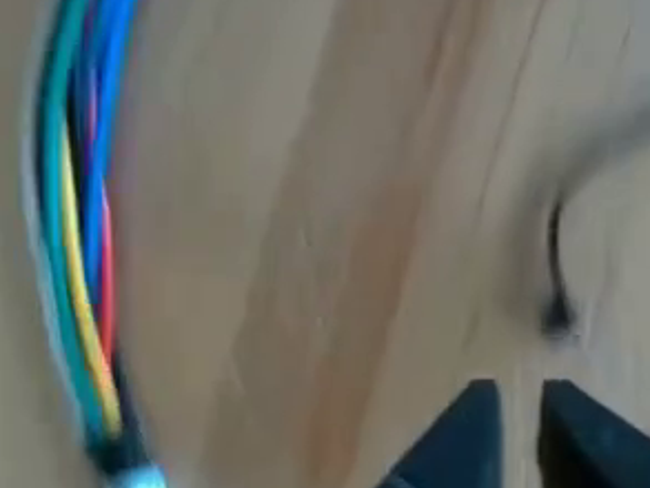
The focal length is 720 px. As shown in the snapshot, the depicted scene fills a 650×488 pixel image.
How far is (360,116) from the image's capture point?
0.464 feet

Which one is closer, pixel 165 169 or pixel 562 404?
pixel 562 404

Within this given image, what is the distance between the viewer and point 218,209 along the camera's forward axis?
14.4cm

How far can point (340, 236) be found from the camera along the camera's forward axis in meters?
0.141

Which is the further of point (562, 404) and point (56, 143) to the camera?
point (56, 143)

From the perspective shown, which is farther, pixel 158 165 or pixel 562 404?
pixel 158 165

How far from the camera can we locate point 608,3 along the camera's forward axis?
0.450 ft

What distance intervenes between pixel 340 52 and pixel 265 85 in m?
0.016

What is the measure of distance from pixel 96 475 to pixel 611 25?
13.3 cm

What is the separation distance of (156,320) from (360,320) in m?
0.039

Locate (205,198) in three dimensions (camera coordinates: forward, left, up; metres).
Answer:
(0.144, 0.022, 0.008)

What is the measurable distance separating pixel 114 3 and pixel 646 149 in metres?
0.106

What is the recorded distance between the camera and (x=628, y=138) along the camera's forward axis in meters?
0.136

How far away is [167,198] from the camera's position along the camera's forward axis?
0.145 m

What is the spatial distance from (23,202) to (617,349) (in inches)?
4.64

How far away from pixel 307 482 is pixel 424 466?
2.93 inches

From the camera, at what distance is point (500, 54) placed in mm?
139

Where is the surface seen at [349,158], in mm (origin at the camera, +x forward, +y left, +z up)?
(142, -5, 16)

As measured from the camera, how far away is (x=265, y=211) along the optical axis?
14.3 centimetres

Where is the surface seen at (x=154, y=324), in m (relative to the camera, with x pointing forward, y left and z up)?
(0.144, 0.032, -0.016)

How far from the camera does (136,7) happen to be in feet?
0.479
